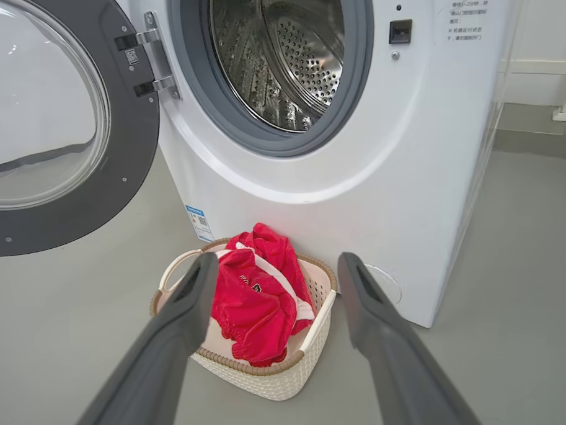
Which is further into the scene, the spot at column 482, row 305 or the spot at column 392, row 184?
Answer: spot at column 482, row 305
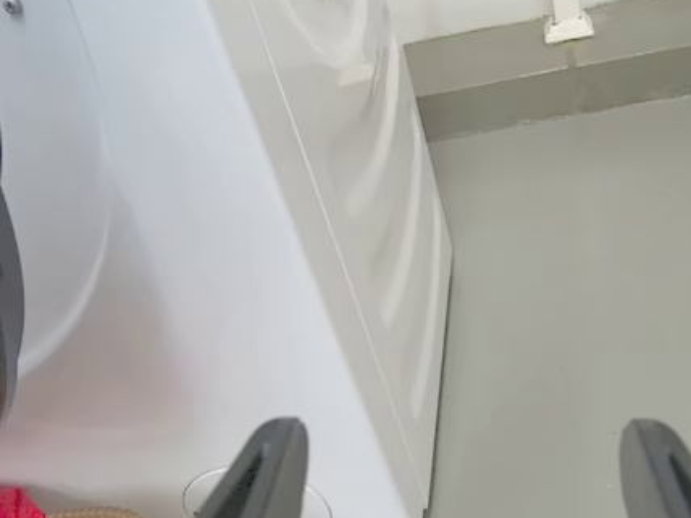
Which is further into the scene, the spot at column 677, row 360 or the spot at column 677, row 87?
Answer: spot at column 677, row 87
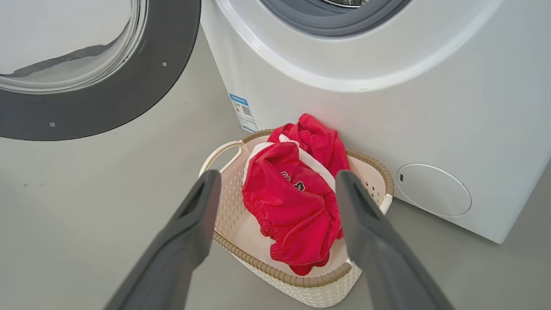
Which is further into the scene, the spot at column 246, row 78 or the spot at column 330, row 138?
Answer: spot at column 246, row 78
